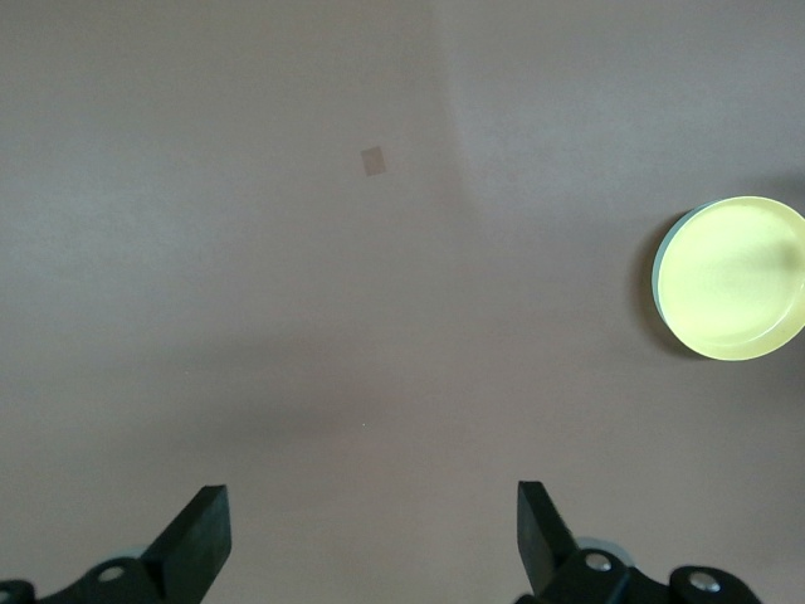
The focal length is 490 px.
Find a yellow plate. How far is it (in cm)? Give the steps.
Position in the image: (727, 277)
Endpoints: (728, 199), (728, 359)
Size in pixels = 359 - 199 = 160 px
Real size ≈ 18.9 cm
Depth = focal length × real size / size in pixels = 490 × 18.9 / 160 = 57.9 cm
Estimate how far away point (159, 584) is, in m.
0.111
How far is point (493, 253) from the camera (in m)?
0.578
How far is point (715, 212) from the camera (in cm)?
56.5
